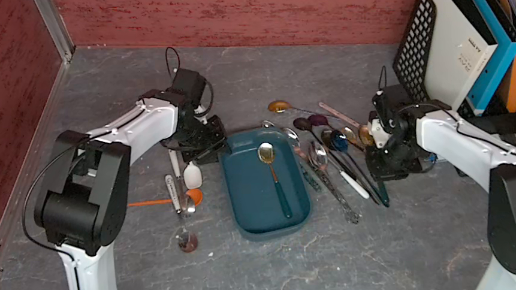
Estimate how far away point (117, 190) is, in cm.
51.5
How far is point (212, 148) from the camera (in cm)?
86.9
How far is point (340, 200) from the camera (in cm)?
93.9
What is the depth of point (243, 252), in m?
0.88
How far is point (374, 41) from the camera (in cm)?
125.1
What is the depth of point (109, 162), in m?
0.52
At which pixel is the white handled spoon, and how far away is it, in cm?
(343, 174), 97.3 cm
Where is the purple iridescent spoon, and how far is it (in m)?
(306, 124), 1.069 m
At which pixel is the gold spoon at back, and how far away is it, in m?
(281, 106), 1.113 m
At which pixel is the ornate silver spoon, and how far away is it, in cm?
(317, 153), 98.4 cm
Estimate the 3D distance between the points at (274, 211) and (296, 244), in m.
0.08
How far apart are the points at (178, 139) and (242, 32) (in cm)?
49.1
